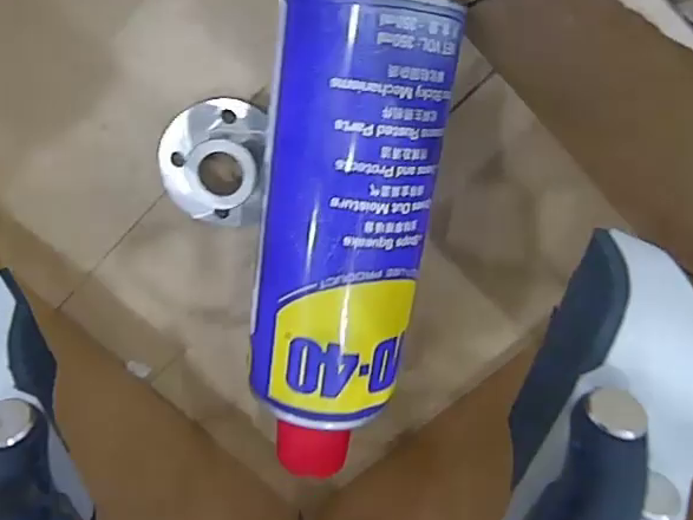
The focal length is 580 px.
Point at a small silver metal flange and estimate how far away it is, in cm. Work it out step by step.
Pixel: (211, 150)
Edges: (209, 223), (214, 96)
Span in pixels = √((214 − 209)² + (223 − 96)²) = 127 px
Actual span ≈ 5.6 cm
Depth = focal length × actual span ÷ span in pixels = 580 × 5.6 ÷ 127 = 25.6 cm
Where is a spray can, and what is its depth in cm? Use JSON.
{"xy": [364, 72], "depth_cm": 18.4}
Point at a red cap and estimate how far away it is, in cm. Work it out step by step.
Pixel: (312, 454)
Edges: (276, 444), (345, 457)
Span in pixels = √((345 − 276)² + (457 − 444)²) = 70 px
Actual span ≈ 2.9 cm
Depth = focal length × actual span ÷ span in pixels = 580 × 2.9 ÷ 70 = 24.0 cm
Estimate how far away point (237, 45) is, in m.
0.242
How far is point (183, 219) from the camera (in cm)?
26.6
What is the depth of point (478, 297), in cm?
27.3
